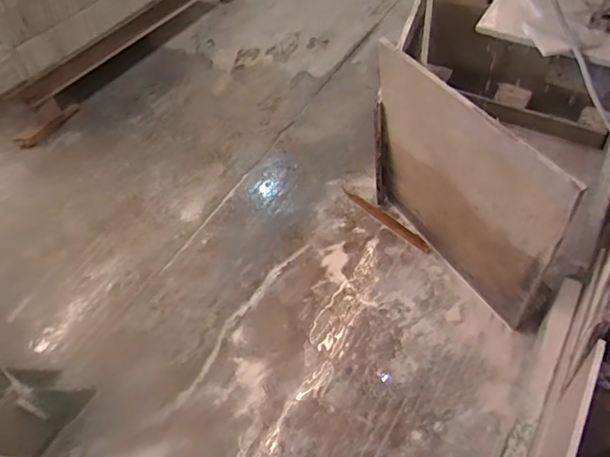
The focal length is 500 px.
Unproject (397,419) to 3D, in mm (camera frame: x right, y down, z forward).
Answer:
(221, 457, 1189)

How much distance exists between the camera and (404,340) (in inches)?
51.52

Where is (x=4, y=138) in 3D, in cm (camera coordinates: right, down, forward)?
(-105.6, -31.9, 187.3)

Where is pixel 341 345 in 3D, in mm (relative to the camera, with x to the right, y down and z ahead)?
(98, 312, 1333)

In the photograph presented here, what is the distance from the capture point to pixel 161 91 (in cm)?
193.5

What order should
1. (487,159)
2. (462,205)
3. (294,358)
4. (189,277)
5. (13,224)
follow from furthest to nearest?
(13,224) > (189,277) > (294,358) > (462,205) > (487,159)

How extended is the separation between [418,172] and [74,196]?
1.126m

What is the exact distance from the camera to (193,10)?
6.779ft

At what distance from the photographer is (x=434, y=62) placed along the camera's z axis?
1786 mm

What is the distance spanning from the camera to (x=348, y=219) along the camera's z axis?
155.4cm

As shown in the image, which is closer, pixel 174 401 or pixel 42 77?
pixel 174 401

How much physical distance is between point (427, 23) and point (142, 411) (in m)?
1.467

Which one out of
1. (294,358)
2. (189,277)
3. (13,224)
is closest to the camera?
(294,358)

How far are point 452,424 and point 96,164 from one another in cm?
139.2

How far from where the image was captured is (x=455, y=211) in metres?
1.217

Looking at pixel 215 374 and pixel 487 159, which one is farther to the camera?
pixel 215 374

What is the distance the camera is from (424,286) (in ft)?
4.531

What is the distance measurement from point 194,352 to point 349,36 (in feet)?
4.475

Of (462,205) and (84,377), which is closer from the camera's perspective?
(462,205)

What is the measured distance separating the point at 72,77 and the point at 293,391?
53.08 inches

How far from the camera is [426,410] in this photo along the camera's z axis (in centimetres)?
122.0

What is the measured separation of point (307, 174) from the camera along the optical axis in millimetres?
1670

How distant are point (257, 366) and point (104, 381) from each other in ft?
1.351
